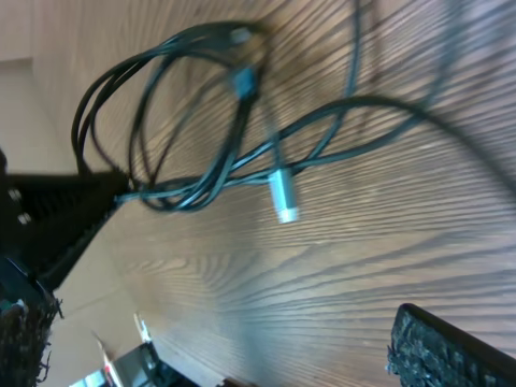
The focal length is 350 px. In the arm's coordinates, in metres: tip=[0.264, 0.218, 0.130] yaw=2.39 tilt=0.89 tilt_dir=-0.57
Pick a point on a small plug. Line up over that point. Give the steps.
Small plug: at (282, 186)
Spot straight below the gripper: (447, 165)
Gap right in the picture: about -0.099 m
Gap up in the picture: about -0.058 m
Picture right, in the arm's axes = (cos(yaw), sin(yaw)) = (cos(2.39), sin(2.39)) = (-0.731, 0.683)
Picture up, in the arm's axes = (-sin(yaw), cos(yaw)) = (-0.683, -0.731)
Move = gap right * picture right + gap up * picture up = -0.099 * (-0.731, 0.683) + (-0.058) * (-0.683, -0.731) = (0.112, -0.025) m
Goal = tip + move = (0.264, 0.218) + (0.112, -0.025) = (0.376, 0.193) m
Distance to move = sqrt(0.112^2 + (-0.025)^2) = 0.115 m
Already lined up (within 0.02 m)? 0.115 >= 0.02, so no
